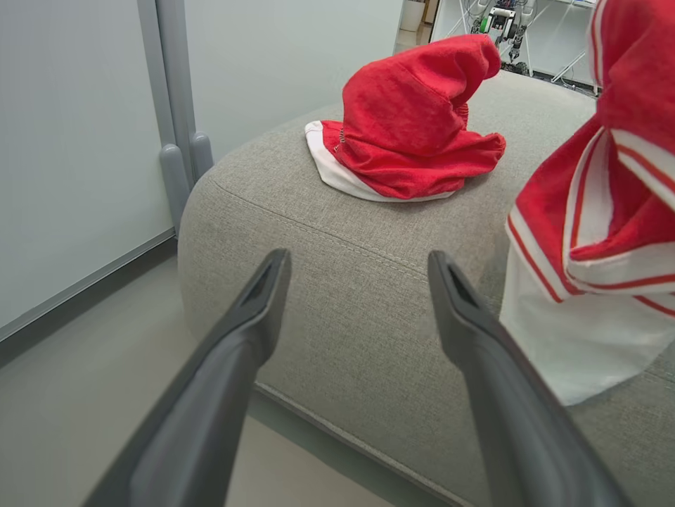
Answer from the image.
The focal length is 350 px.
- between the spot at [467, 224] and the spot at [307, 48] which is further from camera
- The spot at [307, 48]
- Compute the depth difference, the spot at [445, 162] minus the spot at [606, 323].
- ~4.1 inches
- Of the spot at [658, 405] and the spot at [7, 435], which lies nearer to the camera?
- The spot at [658, 405]
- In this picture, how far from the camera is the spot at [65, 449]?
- ~16.4 inches
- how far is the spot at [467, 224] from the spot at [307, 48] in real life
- ~28.2 inches
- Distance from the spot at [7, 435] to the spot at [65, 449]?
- ~3.0 inches
